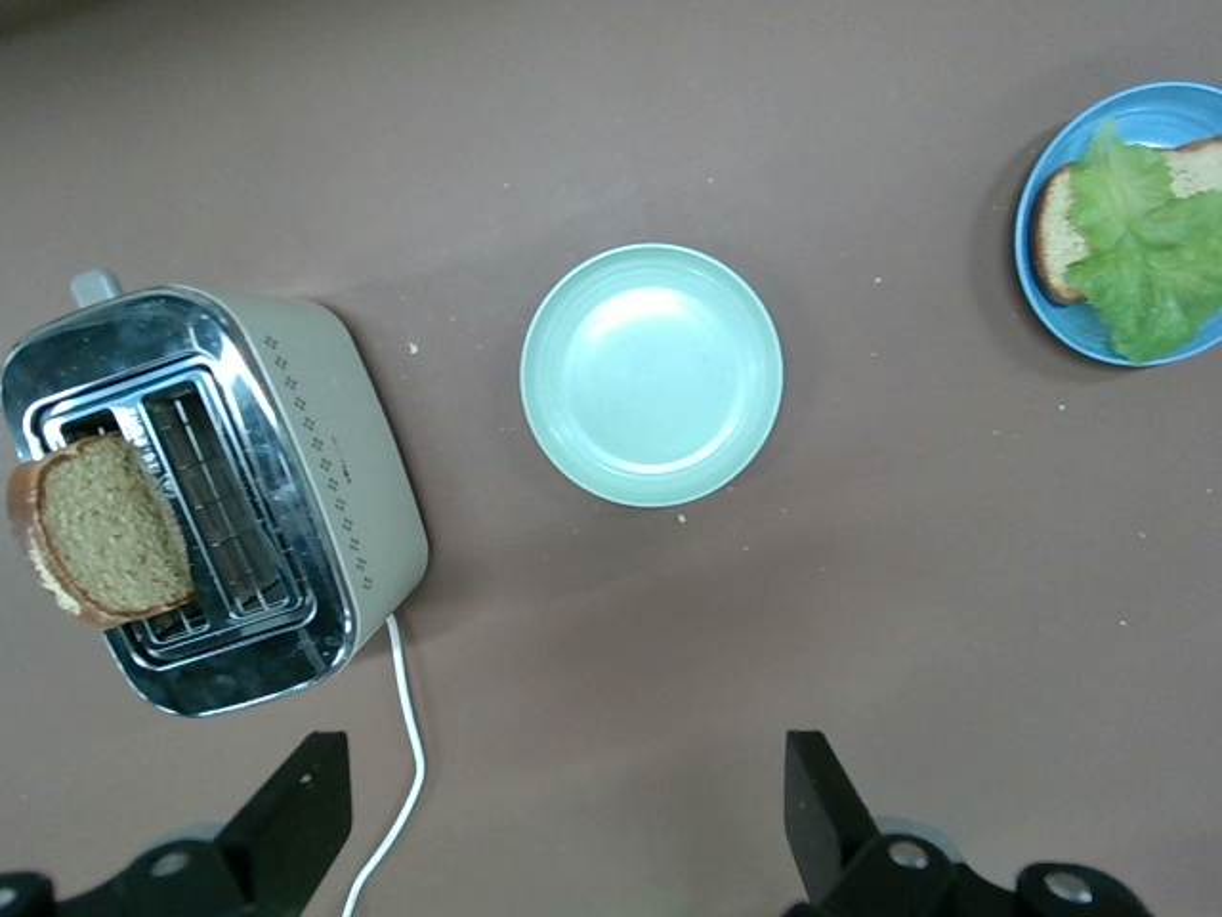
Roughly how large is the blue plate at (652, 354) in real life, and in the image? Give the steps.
Real size ≈ 19.8 cm
Edges: (651, 245), (651, 505)
Size in pixels = 505 - 245 = 260 px
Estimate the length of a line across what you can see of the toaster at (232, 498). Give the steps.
Real size ≈ 24.5 cm
Edges: (137, 293), (318, 683)
Size in pixels = √((318 - 137)² + (683 - 293)²) = 430 px
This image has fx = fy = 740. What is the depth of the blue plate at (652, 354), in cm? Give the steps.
Depth = focal length · real size / size in pixels = 740 · 19.8 / 260 = 56.4 cm
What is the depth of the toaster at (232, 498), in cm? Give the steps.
Depth = focal length · real size / size in pixels = 740 · 24.5 / 430 = 42.2 cm
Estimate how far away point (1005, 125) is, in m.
0.547
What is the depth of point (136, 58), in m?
0.556
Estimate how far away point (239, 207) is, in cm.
57.2
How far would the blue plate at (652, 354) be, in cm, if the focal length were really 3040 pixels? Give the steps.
Depth = focal length · real size / size in pixels = 3040 · 19.8 / 260 = 231.5 cm
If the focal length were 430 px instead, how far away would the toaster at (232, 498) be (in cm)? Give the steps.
Depth = focal length · real size / size in pixels = 430 · 24.5 / 430 = 24.5 cm
